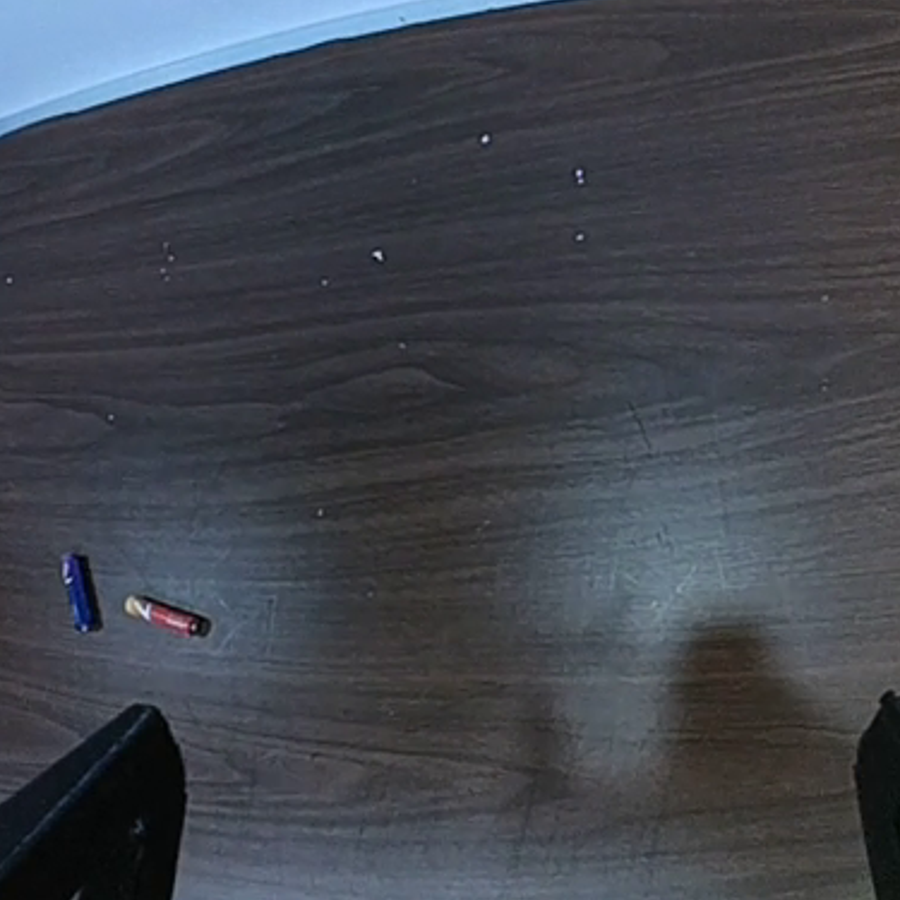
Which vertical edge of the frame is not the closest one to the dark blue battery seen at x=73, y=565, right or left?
Right

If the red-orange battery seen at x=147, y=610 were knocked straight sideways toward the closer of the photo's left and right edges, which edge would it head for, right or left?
Left

